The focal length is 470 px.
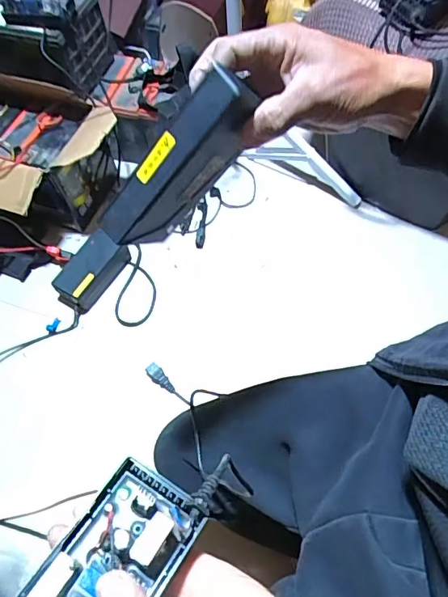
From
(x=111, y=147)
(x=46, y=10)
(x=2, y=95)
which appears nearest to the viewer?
(x=46, y=10)

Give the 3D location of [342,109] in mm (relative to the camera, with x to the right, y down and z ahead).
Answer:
(82, -131, 326)

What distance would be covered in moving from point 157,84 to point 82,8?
193 millimetres

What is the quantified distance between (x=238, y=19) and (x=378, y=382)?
764 millimetres

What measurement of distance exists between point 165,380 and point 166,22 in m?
0.780

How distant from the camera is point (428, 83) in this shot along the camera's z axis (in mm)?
339

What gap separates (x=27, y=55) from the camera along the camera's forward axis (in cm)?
93.3

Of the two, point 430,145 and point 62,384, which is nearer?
point 430,145

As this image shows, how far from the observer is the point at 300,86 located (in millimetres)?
315

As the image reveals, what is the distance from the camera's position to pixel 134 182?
1.150 feet

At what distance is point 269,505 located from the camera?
1.662 feet

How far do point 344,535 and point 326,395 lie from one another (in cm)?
15.3

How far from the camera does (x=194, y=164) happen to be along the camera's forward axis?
34.9 centimetres

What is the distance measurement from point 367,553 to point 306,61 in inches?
14.26

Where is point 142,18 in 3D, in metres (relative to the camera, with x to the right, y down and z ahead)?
(-0.204, -0.702, 1.181)

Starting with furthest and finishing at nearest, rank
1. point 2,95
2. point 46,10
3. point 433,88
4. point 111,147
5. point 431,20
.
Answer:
point 111,147 → point 2,95 → point 46,10 → point 431,20 → point 433,88

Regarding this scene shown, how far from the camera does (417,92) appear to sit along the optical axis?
33.9 centimetres

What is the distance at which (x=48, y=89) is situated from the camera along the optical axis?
0.904 m

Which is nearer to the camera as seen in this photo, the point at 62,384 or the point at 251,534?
the point at 251,534

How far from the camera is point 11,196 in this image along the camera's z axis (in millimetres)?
904

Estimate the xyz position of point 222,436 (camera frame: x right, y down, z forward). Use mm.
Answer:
(-1, 164, 561)

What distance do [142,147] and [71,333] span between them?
0.461 meters

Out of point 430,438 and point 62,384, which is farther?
point 62,384
